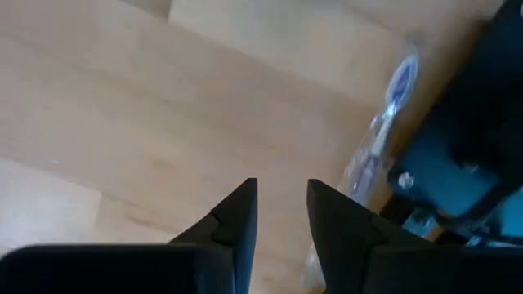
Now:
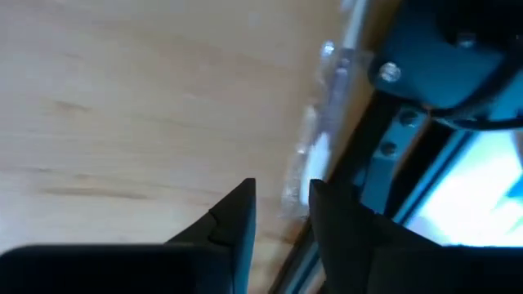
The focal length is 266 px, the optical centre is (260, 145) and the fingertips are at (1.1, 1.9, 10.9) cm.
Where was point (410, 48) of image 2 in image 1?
[423, 165]
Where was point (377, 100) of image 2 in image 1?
[395, 199]
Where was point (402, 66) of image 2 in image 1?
[415, 177]
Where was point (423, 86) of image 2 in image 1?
[435, 195]
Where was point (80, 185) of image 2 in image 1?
[152, 219]
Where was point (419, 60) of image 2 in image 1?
[431, 175]
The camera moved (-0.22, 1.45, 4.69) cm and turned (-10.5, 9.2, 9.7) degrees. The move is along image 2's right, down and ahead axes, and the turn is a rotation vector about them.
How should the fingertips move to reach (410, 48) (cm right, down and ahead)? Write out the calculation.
Same point in image 1: (423, 165)
Lens distortion: small
Corrected for the turn = (423, 165) rotated by (10.5, -9.2, -9.7) degrees = (368, 94)
Parallax in y = 94 - 48 = 46 px
Pixels from centre = 94 - 145 = -51 px
Depth = (focal length × move down - pixels from centre × move ahead) / parallax = (266 × 1.45 - (-51) × 4.69) / 46 = (385.7 - (-239.19)) / 46 = 624.89 / 46 = 13.6 cm
Right of the camera = (x - centre x) × depth / focal length = (410 - 260) × 13.6 / 266 = 7.7 cm
Down from the camera = (y - centre y) × depth / focal length = (48 - 145) × 13.6 / 266 = -5.0 cm
From the fingertips = (right, down, depth) - fingertips = (7.7, -5.0, 13.6) - (1.1, 1.9, 10.9) = (6.6, -6.9, 2.7) cm
Would closing now pinch that exact spot? no
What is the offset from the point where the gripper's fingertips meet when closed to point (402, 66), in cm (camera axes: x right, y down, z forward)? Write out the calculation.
Same point in image 1: (415, 177)
Lens distortion: small
Corrected for the turn = (415, 177) rotated by (10.5, -9.2, -9.7) degrees = (362, 106)
Parallax in x = 362 - 402 = -40 px
Pixels from centre = 362 - 260 = 102 px
Depth = (focal length × move right - pixels from centre × move ahead) / parallax = (266 × (-0.22) - 102 × 4.69) / (-40) = (-58.52 - 478.38) / (-40) = -536.9 / (-40) = 13.4 cm
Right of the camera = (x - centre x) × depth / focal length = (402 - 260) × 13.4 / 266 = 7.2 cm
Down from the camera = (y - centre y) × depth / focal length = (66 - 145) × 13.4 / 266 = -4.0 cm
From the fingertips = (right, down, depth) - fingertips = (7.2, -4.0, 13.4) - (1.1, 1.9, 10.9) = (6.1, -5.9, 2.5) cm
Would closing now pinch that exact spot? no
